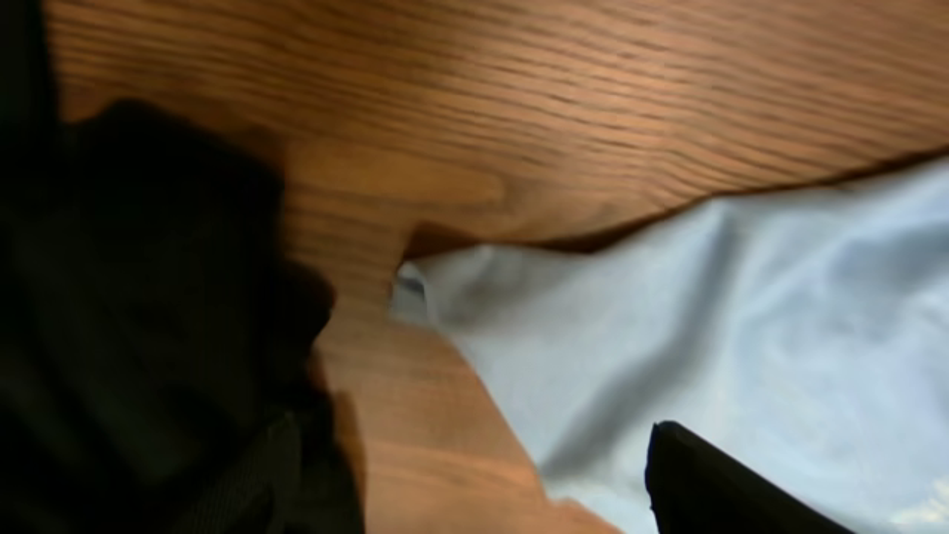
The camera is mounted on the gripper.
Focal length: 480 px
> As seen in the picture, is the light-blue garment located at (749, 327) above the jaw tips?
Yes.
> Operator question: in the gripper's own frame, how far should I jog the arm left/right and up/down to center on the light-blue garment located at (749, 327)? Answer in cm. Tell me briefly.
Move the gripper 10.9cm right and 3.2cm down.
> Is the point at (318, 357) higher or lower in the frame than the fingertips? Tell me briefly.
In the frame, the point at (318, 357) appears higher than the fingertips.
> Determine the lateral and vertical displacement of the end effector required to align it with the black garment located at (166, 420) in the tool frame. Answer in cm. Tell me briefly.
It's 10.9cm left and 5.1cm down in the gripper's frame.
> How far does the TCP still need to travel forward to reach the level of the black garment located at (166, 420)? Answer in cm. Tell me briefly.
About 5.7cm, forward only.
